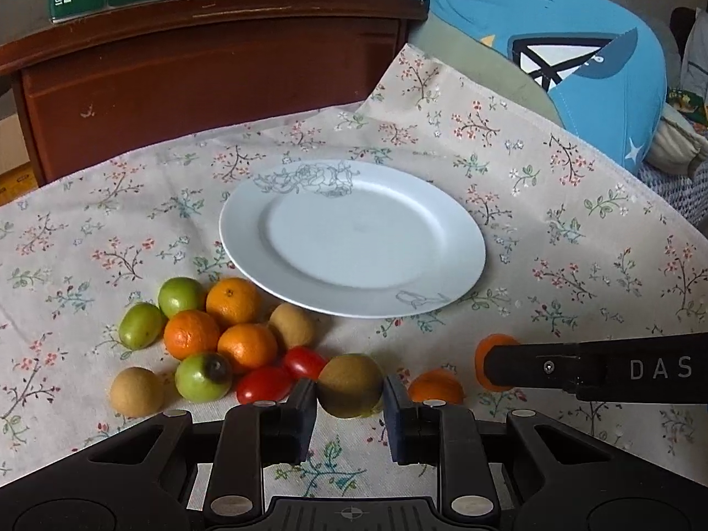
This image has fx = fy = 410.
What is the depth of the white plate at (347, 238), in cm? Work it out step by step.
Actual span ≈ 20.3 cm
Edges: (219, 220), (484, 258)
Span in the image = √((484 - 219)² + (258 - 220)²) = 268 px
Distance = focal length × actual span / span in the image = 410 × 20.3 / 268 = 31.1 cm
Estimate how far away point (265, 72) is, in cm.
40.1
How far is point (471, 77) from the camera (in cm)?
41.4
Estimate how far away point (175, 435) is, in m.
0.08
